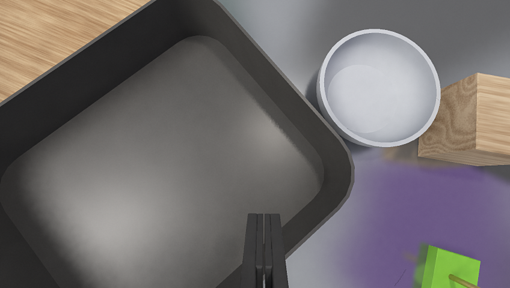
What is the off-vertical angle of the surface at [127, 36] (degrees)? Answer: 0
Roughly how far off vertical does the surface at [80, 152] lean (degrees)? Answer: 90
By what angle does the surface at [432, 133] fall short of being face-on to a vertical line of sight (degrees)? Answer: 90
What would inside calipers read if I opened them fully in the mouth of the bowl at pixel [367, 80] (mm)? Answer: 88
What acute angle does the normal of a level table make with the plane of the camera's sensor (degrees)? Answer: 82
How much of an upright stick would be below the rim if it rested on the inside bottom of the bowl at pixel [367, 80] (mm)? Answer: 28
